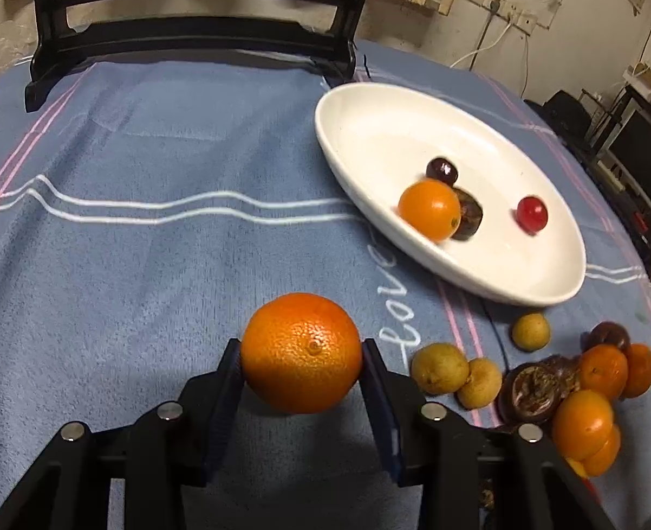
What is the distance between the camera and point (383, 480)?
12.0cm

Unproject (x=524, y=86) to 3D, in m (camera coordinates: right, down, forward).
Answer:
(0.817, -0.711, 1.027)

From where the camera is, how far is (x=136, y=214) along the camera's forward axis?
0.167 m

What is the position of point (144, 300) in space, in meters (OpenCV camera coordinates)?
(-0.085, 0.017, 0.140)

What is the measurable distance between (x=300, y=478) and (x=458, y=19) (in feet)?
4.099

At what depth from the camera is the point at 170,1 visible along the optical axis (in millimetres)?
672

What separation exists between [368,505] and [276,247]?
0.445ft

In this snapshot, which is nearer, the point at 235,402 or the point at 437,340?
the point at 235,402

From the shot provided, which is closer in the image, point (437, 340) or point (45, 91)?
point (437, 340)

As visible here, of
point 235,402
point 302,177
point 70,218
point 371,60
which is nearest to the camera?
point 235,402

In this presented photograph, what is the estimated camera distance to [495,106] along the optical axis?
48.6 centimetres

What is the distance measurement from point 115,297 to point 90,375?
41mm

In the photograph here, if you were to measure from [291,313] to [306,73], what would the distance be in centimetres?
34.6

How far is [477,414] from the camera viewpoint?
0.495 ft

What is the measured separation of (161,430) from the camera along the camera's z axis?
0.064 meters

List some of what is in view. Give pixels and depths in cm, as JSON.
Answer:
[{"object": "large round orange", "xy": [302, 352], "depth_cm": 9.9}, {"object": "blue striped tablecloth", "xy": [115, 262], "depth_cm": 14.6}, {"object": "brown wrinkled husk", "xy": [529, 393], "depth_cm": 14.3}]

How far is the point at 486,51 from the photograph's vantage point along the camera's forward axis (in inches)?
36.27

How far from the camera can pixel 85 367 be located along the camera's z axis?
0.112 m
